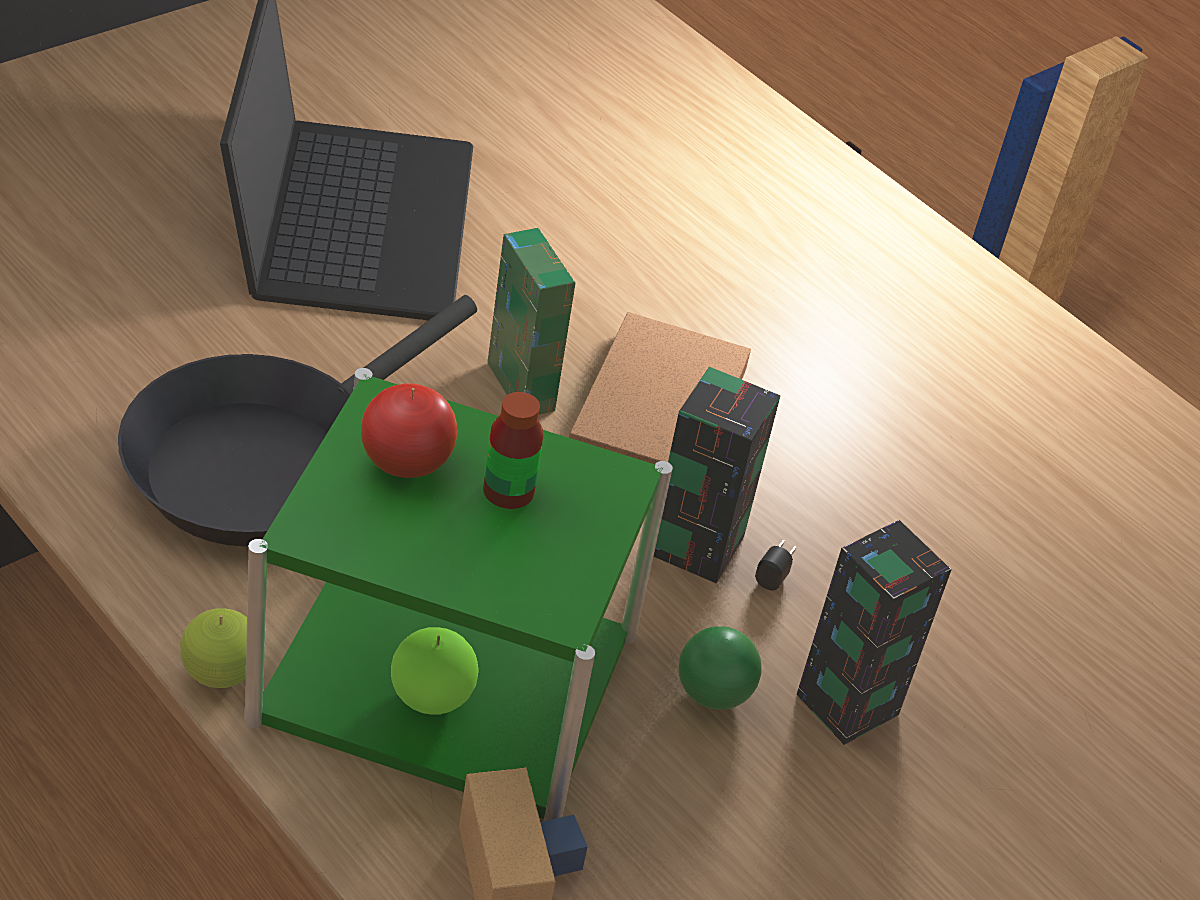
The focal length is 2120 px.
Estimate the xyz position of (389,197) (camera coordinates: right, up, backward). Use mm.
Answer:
(-232, 279, -2337)

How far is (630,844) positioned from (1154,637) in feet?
1.916

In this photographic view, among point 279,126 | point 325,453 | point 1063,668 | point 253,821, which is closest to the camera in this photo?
point 325,453

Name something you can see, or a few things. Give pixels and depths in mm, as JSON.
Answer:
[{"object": "box", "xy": [650, 386], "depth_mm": 2143}]

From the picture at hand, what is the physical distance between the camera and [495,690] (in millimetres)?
1852

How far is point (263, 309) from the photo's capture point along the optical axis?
2.195 meters

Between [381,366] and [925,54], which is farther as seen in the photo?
[925,54]

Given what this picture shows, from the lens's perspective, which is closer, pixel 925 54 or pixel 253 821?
pixel 253 821

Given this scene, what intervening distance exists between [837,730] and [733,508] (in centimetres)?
22.1

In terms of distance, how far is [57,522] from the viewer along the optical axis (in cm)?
194.7

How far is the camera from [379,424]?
5.553ft

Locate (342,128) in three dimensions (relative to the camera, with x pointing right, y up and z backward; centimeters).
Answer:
(-29.4, 36.7, -241.7)

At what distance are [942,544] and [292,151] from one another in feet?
2.810

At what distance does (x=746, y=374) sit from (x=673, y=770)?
1.751ft

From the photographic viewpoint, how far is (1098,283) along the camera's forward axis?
12.428ft

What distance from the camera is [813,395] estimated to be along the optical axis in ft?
7.255

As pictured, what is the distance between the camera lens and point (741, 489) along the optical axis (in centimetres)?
192.0

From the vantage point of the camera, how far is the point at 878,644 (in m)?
1.785
